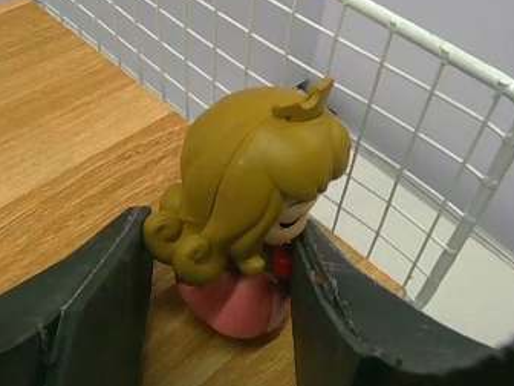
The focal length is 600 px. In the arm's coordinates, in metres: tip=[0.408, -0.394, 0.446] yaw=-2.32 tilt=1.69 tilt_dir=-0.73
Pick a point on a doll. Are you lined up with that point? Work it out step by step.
Doll: at (265, 150)
Spot straight below the gripper: (219, 227)
Gap right in the image ≈ 0.006 m
Gap up in the image ≈ -0.012 m (measured parallel to the ground, though from here the point appears above the landing spot)
Image right, in the arm's axes = (cos(yaw), sin(yaw)) = (cos(-2.32), sin(-2.32)) = (-0.681, -0.732)
Image up, in the arm's axes = (-sin(yaw), cos(yaw)) = (0.732, -0.681)
Move = gap right * image right + gap up * image up = 0.006 * (-0.681, -0.732) + (-0.012) * (0.732, -0.681) = (-0.013, 0.004) m
Target = tip + move = (0.408, -0.394) + (-0.013, 0.004) = (0.395, -0.390) m
Length of the move = sqrt((-0.013)^2 + 0.004^2) = 0.014 m
Lined up (within 0.02 m)? 0.014 < 0.02, so yes
